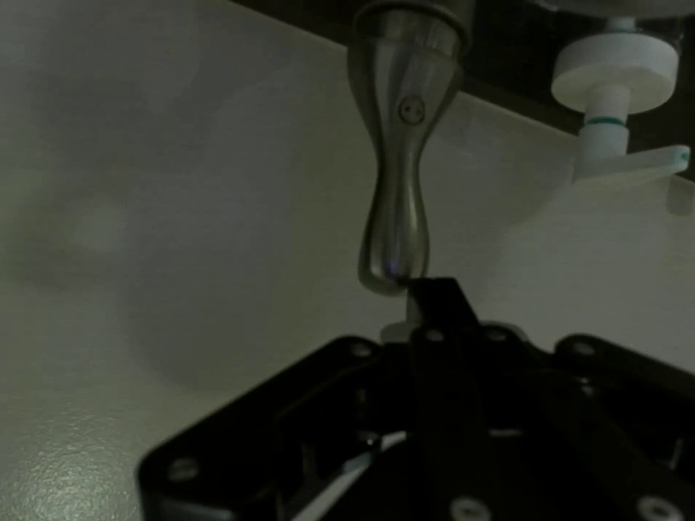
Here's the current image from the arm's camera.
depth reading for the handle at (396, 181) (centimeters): 19.9
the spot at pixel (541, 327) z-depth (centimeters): 38.9
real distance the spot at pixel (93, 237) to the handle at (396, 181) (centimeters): 18.5
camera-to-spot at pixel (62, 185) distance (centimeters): 28.5
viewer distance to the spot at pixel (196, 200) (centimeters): 30.7
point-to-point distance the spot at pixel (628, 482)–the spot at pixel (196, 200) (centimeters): 27.3
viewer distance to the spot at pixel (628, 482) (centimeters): 7.4
